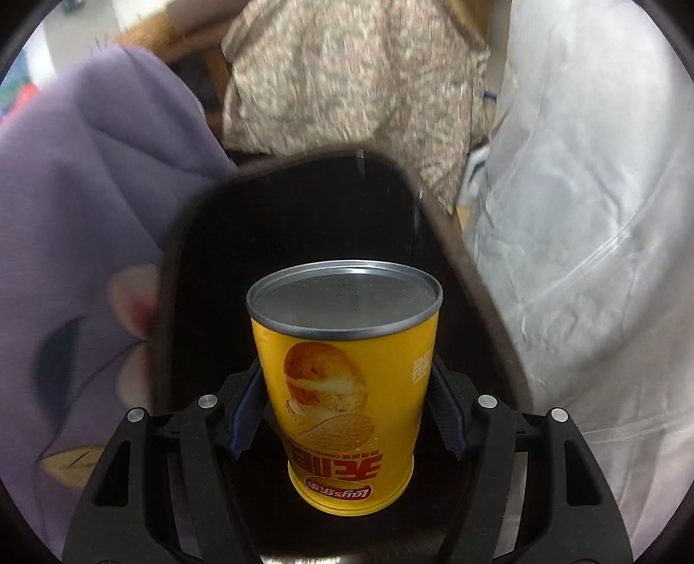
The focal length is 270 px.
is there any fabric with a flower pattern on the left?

yes, there's purple fabric with a flower on it.

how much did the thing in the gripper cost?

i can't tell its price from the photo.

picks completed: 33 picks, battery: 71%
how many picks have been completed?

33 picks

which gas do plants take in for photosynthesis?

carbon dioxide

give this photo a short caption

upside-down chip can over a dark container

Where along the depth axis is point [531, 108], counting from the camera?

7.8 in

